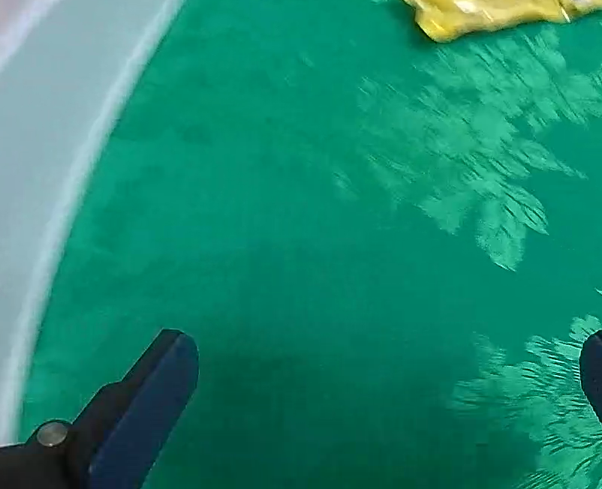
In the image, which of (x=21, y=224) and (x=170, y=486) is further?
(x=21, y=224)

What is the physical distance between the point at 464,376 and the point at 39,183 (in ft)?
0.77

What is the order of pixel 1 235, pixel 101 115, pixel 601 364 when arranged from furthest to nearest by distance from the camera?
pixel 101 115
pixel 1 235
pixel 601 364

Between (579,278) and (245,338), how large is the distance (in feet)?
0.50

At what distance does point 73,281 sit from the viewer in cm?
23.3

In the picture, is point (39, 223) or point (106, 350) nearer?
point (106, 350)

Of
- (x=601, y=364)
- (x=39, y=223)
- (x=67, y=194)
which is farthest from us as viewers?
(x=67, y=194)

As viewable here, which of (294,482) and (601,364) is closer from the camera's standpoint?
(601,364)

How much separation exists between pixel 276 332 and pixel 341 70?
169mm

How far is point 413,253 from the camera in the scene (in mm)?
204

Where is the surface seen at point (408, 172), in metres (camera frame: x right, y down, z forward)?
(0.054, -0.036, 0.227)

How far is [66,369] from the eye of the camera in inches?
8.19

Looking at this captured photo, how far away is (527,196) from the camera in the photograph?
8.13 inches

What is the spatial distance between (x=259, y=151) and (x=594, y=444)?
0.22m

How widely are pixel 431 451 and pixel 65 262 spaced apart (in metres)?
0.21

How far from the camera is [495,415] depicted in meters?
0.16

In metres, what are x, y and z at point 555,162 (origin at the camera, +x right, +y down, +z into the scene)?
(0.132, -0.042, 0.212)

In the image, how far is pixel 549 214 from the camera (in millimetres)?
199

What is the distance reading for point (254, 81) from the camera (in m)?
0.28

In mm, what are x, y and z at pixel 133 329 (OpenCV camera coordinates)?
(-82, 42, 212)

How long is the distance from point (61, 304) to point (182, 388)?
0.15 metres

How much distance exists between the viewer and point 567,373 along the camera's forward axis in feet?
0.53

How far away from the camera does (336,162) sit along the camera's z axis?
0.781 feet
